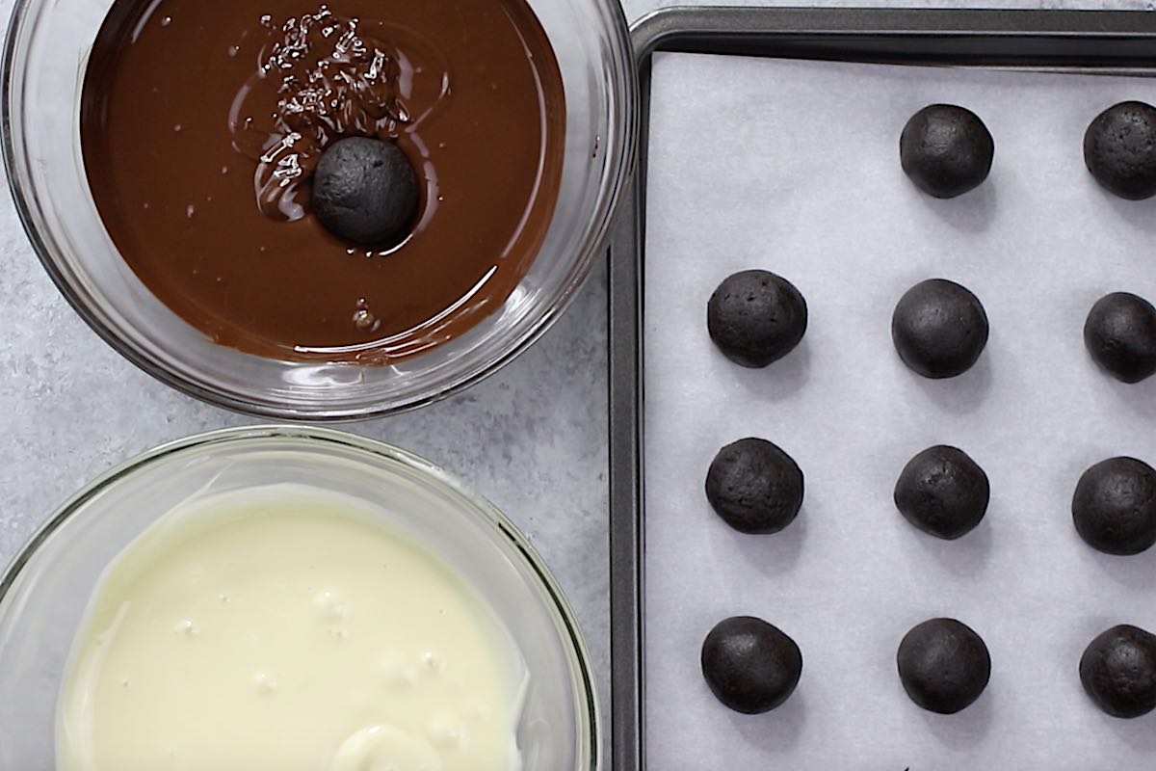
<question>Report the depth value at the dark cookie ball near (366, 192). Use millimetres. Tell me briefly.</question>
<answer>The distance from the camera to the dark cookie ball near (366, 192) is 645 mm.</answer>
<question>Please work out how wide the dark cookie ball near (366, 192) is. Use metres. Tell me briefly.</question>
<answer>The dark cookie ball near (366, 192) has a width of 0.029 m.</answer>
